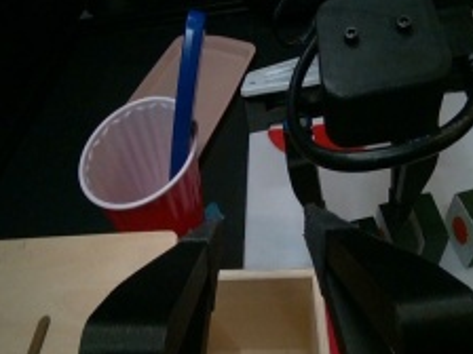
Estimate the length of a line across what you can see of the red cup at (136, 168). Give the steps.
Physical span: about 8.6 cm
Opposite edges: (78, 175), (196, 162)
Apparent span = sqrt((196 - 78)^2 + (175 - 162)^2) = 119 px
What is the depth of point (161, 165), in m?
0.310
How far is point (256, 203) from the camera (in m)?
0.333
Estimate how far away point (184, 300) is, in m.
0.086
